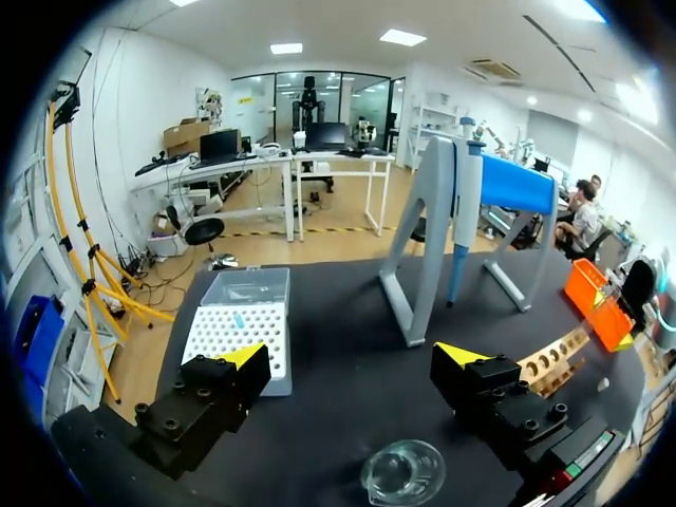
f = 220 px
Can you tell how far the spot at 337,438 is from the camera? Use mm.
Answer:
202 millimetres
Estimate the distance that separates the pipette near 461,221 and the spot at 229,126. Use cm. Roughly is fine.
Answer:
584 centimetres
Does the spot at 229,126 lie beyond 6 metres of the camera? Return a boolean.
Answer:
False
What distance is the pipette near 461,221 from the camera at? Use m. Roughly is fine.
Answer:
0.22 metres
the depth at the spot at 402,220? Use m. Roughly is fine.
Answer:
0.32 metres
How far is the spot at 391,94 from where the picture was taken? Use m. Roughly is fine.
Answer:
4.35 metres
